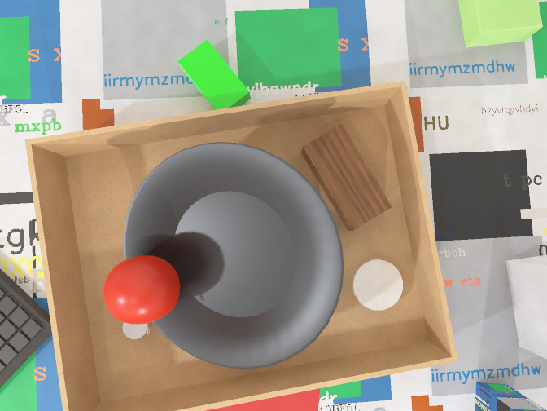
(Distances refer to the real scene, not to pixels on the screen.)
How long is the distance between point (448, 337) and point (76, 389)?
0.390 metres

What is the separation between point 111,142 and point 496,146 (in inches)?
18.20

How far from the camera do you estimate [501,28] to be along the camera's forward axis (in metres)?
0.501

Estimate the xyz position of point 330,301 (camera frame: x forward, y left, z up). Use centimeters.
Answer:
(42.0, -5.5, -9.2)

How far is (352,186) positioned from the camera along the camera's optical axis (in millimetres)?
494

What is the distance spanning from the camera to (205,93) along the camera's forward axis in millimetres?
515

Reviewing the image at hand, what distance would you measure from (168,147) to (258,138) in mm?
109

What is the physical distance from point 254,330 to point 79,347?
19.4 centimetres

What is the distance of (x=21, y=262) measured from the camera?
530mm

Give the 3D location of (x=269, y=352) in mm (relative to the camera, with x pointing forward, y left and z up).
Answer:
(451, 3, -150)

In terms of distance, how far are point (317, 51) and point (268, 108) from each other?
13.1cm

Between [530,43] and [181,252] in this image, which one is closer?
[181,252]

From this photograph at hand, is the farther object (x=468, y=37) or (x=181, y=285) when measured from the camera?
(x=468, y=37)

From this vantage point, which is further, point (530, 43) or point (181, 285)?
point (530, 43)

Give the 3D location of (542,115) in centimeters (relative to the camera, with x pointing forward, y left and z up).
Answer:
(53.8, -33.9, 11.3)

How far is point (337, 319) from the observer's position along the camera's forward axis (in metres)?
0.521

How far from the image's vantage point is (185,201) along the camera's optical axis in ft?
1.505

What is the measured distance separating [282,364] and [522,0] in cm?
51.3

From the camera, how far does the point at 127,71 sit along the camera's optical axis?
544 millimetres

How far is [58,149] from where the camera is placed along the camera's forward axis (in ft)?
1.642

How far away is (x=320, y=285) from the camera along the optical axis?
42.5cm
